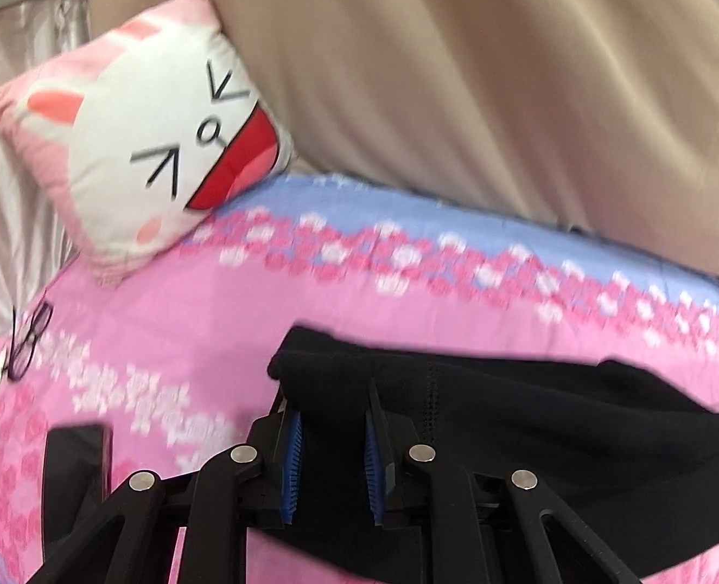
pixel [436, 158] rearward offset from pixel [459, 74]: 4 in
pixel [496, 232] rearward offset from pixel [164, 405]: 8 in
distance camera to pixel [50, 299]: 12 in
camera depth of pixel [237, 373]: 10 in
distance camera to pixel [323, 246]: 15 in
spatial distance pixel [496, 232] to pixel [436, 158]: 5 in
